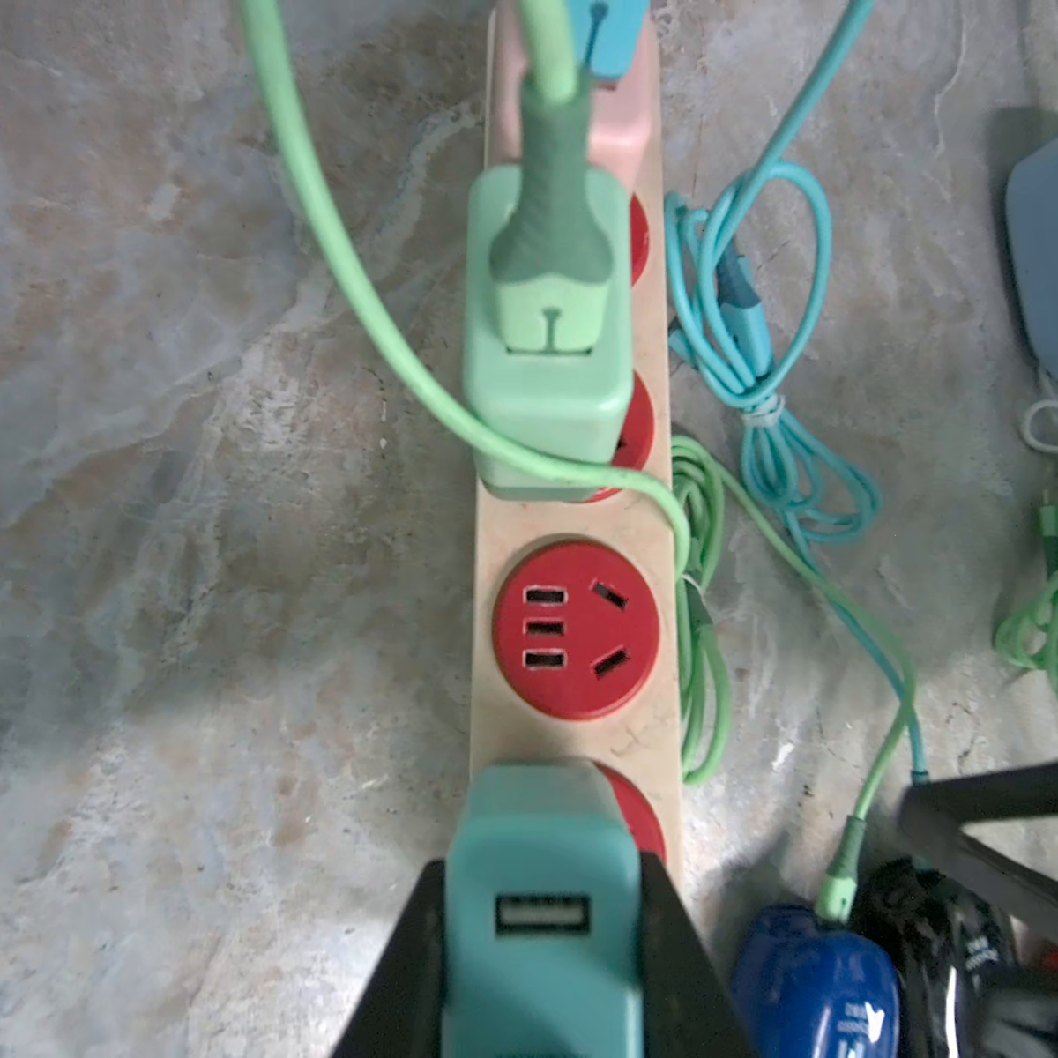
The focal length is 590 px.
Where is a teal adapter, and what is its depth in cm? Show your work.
Location: (542, 868)
Opposite edges: (444, 909), (640, 909)
Size in the image = 640 − 444 = 196 px
Actual size ≈ 2.7 cm
Depth = focal length × actual size / size in the image = 590 × 2.7 / 196 = 8.1 cm
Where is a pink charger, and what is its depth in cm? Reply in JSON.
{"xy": [624, 100], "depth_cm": 12.3}
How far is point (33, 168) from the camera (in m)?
0.138
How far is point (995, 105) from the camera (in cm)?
26.8
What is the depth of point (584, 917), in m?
0.082
